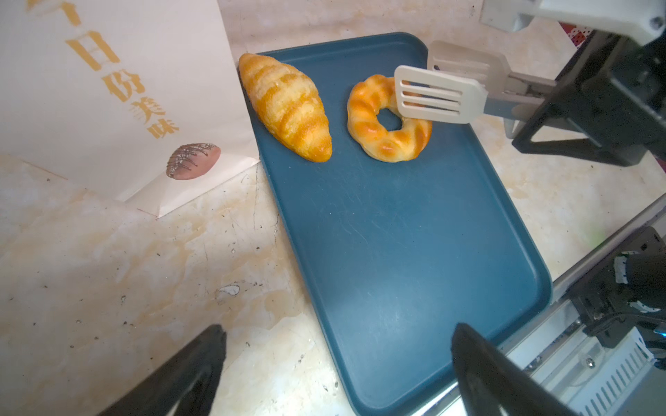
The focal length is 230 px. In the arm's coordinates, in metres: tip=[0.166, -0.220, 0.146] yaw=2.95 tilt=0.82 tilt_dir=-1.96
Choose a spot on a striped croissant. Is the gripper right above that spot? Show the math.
Striped croissant: at (284, 106)
Going straight down, the gripper lands at: (305, 313)
Error right in the picture ≈ -0.031 m
Error up in the picture ≈ 0.175 m
Picture right, in the arm's axes = (cos(yaw), sin(yaw)) = (cos(2.95), sin(2.95)) = (-0.982, 0.190)
Picture up, in the arm's axes = (-sin(yaw), cos(yaw)) = (-0.190, -0.982)
Move = error right × picture right + error up × picture up = -0.031 × (-0.982, 0.190) + 0.175 × (-0.190, -0.982) = (-0.003, -0.178) m
Goal = tip + move = (0.166, -0.220) + (-0.003, -0.178) = (0.163, -0.398) m
Distance to move = √((-0.003)² + (-0.178)²) = 0.178 m
Lined up (within 0.02 m)? 0.178 ≥ 0.02, so no
